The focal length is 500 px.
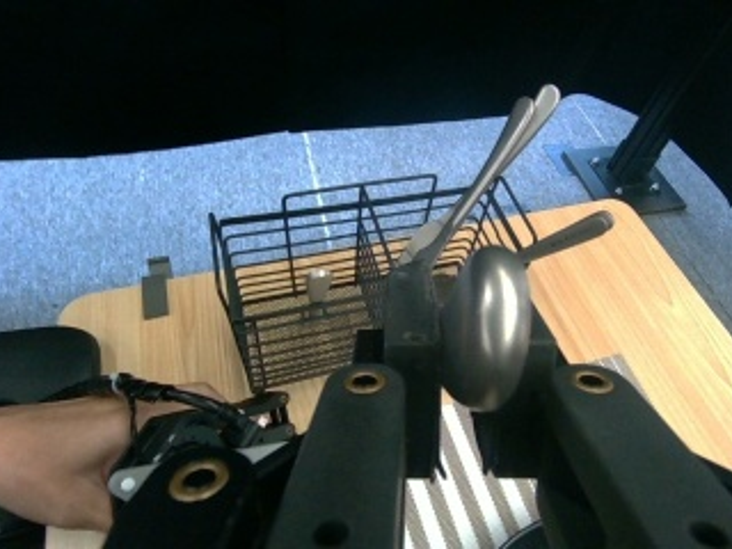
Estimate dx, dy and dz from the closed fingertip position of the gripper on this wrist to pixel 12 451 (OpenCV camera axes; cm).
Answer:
(-19.8, 8.5, 15.6)

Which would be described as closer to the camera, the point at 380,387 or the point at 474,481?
the point at 380,387

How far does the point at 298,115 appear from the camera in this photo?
1194 millimetres

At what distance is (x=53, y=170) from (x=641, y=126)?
5.326 ft

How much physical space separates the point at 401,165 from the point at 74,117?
0.838m

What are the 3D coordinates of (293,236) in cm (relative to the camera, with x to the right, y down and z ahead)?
(-18.3, -9.8, 130.8)

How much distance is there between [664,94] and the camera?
4.103 feet

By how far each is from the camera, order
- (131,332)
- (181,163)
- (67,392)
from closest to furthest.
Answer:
(67,392)
(131,332)
(181,163)

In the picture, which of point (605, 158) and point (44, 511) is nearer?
point (44, 511)

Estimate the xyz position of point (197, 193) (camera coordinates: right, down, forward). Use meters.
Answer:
(-0.454, -0.221, 1.388)

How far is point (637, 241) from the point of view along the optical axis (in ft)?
1.746

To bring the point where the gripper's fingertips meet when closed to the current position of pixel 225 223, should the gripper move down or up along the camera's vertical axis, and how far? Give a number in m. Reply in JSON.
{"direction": "up", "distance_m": 0.041}

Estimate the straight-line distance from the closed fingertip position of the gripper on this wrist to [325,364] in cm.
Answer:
32.5

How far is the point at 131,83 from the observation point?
1026mm

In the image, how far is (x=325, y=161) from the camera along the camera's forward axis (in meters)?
1.497

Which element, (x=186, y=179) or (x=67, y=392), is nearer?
(x=67, y=392)

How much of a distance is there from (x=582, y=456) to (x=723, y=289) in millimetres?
1551

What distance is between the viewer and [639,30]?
124.4cm

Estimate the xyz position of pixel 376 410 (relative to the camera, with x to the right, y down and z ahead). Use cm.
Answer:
(0.2, 1.8, 6.6)

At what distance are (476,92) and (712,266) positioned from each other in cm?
82.5

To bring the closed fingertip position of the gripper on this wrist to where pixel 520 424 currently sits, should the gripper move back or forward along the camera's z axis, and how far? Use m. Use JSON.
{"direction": "back", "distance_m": 0.033}

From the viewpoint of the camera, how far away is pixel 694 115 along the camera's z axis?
1.236 m

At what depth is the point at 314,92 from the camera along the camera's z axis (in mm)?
1146

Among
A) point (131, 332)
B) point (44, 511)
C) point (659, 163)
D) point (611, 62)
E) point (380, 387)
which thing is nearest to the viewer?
point (380, 387)

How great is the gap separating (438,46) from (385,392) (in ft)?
3.926

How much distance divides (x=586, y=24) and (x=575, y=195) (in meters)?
0.487

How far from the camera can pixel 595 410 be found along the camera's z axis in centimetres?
6.4
